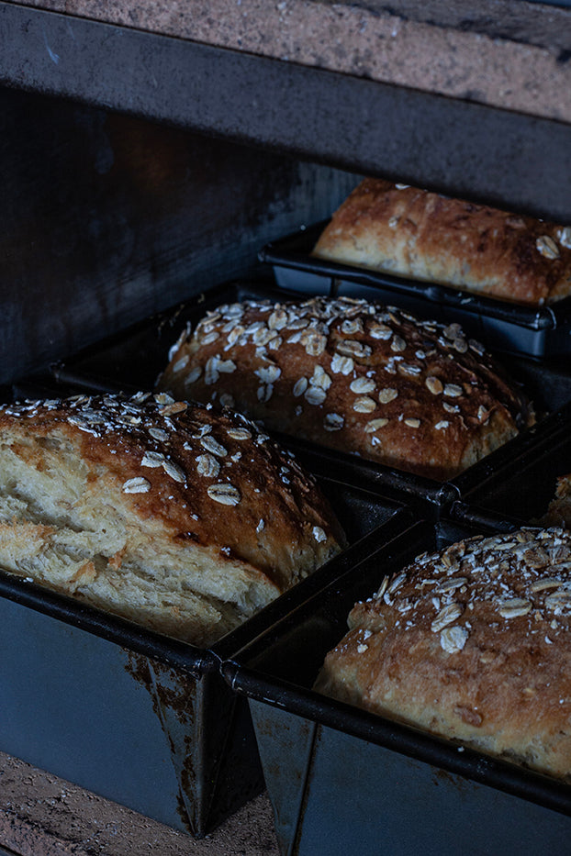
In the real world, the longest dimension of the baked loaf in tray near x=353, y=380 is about 19.0 cm.
